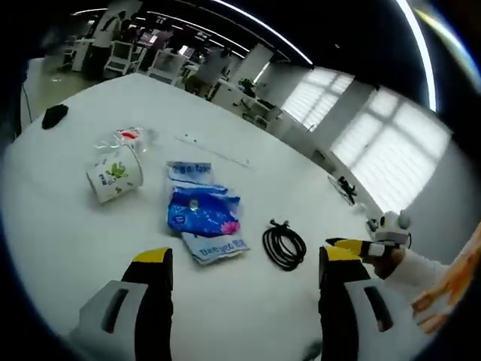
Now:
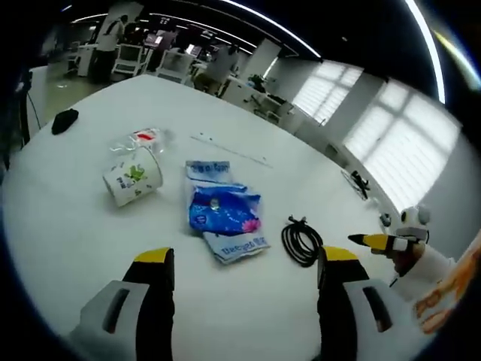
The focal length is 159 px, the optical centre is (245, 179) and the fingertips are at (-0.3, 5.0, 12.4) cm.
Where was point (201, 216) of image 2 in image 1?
[180, 216]
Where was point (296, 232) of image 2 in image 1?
[278, 235]
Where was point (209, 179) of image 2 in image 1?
[190, 180]
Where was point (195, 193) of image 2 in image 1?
[174, 193]
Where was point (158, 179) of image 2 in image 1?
[138, 177]
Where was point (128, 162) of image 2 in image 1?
[110, 159]
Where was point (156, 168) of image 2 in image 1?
[137, 167]
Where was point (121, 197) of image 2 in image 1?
[102, 194]
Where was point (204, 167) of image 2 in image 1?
[186, 168]
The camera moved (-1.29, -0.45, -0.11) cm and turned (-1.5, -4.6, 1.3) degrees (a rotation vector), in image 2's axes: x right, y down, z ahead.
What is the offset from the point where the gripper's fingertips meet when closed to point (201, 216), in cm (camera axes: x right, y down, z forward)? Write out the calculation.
Same point in image 1: (180, 216)
Lens distortion: small
Corrected for the turn = (180, 216) rotated by (1.5, 4.6, -1.3) degrees = (196, 212)
Disparity in x = 196 - 201 = -5 px, too small to triangulate
Estimated depth ≈ 23.6 cm
Right of the camera ≈ -6.9 cm
Down from the camera ≈ 5.7 cm
Offset = (right, down, depth) - fingertips = (-6.9, 5.7, 23.6) - (-0.3, 5.0, 12.4) = (-6.6, 0.7, 11.2) cm
Between the fingers? no
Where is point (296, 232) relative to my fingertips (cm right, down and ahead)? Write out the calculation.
Same point in image 1: (278, 235)
Lens distortion: small
Corrected for the turn = (278, 235) rotated by (1.5, 4.6, -1.3) degrees = (292, 231)
Disparity in x = 292 - 296 = -4 px, too small to triangulate
Estimated depth ≈ 34.2 cm
Right of the camera ≈ 11.7 cm
Down from the camera ≈ 12.2 cm
Offset = (right, down, depth) - fingertips = (11.7, 12.2, 34.2) - (-0.3, 5.0, 12.4) = (12.0, 7.2, 21.8) cm
Between the fingers? no
